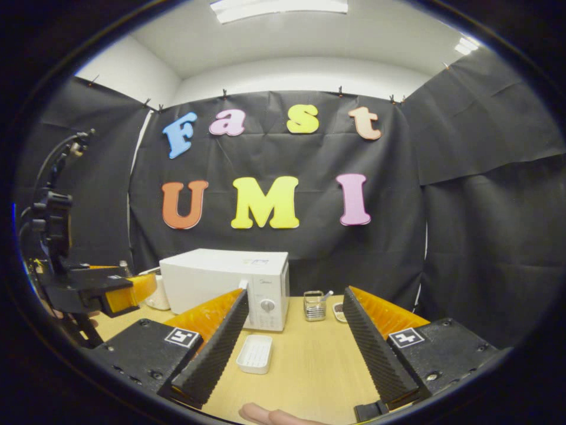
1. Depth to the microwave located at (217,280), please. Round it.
~51 centimetres
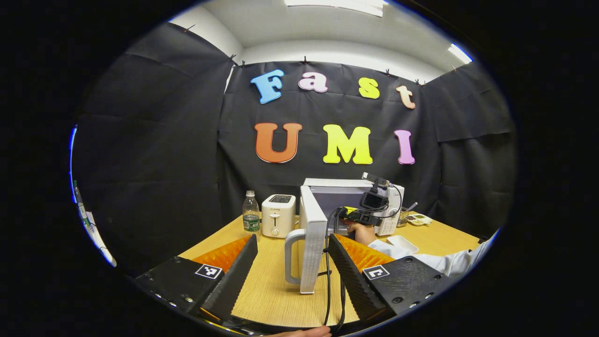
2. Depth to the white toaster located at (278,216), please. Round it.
~50 centimetres
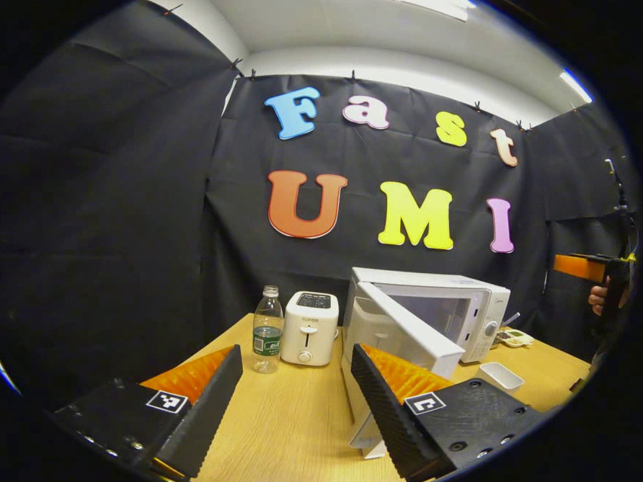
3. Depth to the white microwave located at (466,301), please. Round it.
~47 centimetres
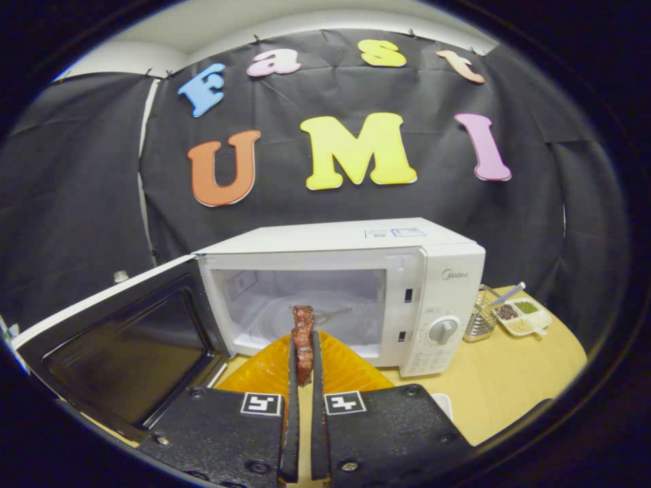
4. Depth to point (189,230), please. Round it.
~72 centimetres
